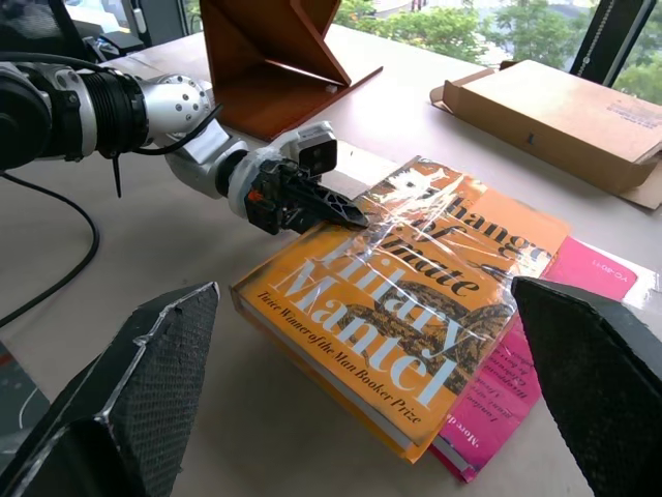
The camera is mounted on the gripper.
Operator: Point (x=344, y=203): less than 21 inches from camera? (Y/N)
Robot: Y
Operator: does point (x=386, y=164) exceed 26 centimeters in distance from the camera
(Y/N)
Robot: Y
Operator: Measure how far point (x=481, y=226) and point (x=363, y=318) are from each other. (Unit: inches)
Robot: Approximately 4.9 inches.
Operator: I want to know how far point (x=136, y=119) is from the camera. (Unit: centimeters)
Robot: I'd estimate 29.1 centimeters.
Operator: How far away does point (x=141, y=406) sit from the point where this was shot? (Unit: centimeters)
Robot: 6.3 centimeters from the camera.
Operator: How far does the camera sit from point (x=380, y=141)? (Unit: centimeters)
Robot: That's 50.0 centimeters.
